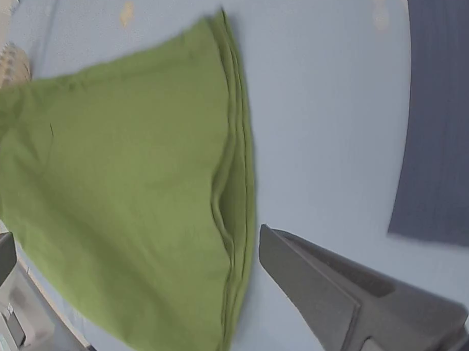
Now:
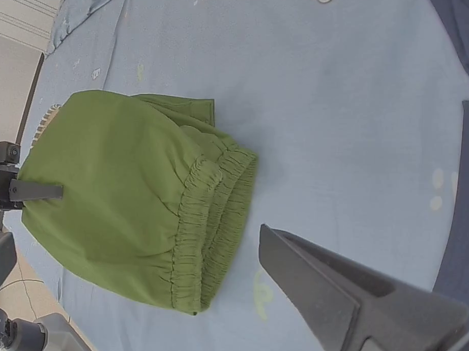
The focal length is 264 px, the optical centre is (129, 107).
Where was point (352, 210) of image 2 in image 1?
[276, 48]
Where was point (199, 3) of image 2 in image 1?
out of view
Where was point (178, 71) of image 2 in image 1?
out of view
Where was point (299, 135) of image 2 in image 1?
out of view
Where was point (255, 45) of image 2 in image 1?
out of view
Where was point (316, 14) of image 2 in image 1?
out of view
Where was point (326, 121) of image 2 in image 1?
out of view
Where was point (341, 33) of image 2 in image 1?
out of view
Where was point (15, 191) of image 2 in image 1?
moved
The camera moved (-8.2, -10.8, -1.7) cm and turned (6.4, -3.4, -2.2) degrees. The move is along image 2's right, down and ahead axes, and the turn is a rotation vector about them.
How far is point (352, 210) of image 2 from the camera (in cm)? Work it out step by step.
In image 1: (276, 48)
Lens distortion: too large to triangulate
Depth ≈ 18.0 cm
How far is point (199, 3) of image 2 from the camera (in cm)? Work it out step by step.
In image 1: out of view, so can't triangulate
Depth ≈ 45.6 cm
